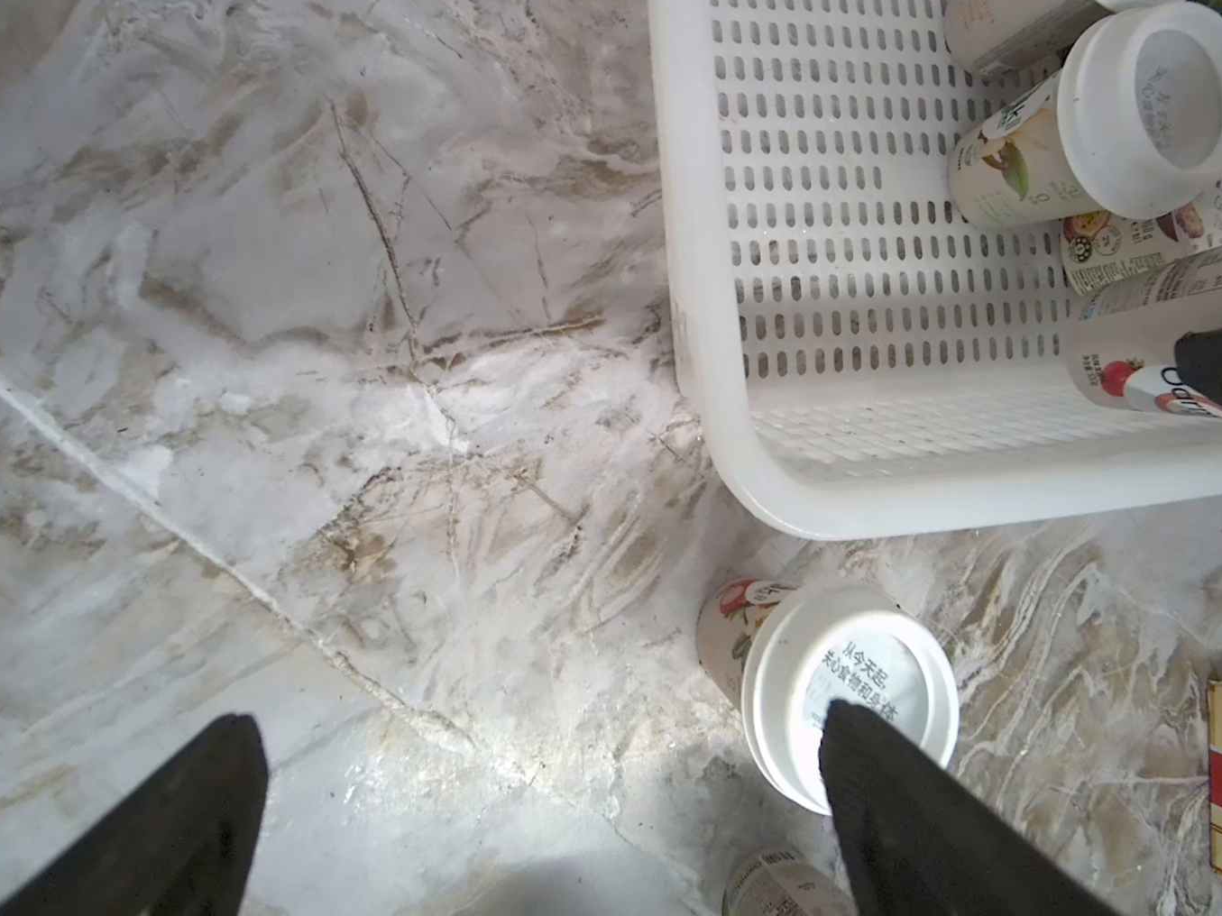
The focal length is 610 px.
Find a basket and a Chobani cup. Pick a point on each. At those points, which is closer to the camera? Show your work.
Basket: pixel (869, 324), depth: about 28.3 cm
Chobani cup: pixel (791, 647), depth: about 19.5 cm
Comparison: 19.5 < 28.3
Closer: Chobani cup
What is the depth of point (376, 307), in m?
0.243
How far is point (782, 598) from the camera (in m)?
0.226
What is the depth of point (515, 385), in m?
0.253
